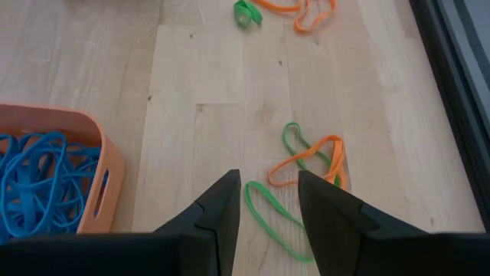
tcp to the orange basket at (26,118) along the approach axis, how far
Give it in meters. 0.078 m ahead.
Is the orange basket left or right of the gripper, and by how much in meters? Should be 0.172 m left.
